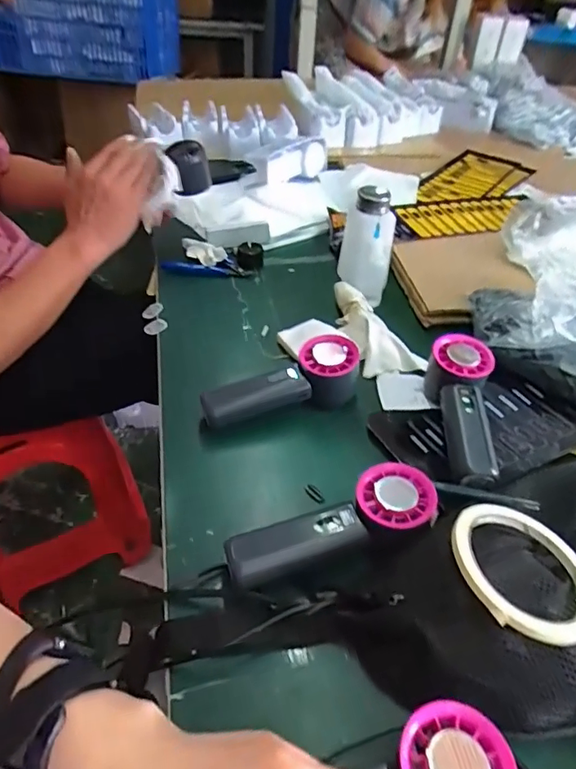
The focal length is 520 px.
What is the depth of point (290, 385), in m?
0.468
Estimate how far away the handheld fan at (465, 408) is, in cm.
47.6
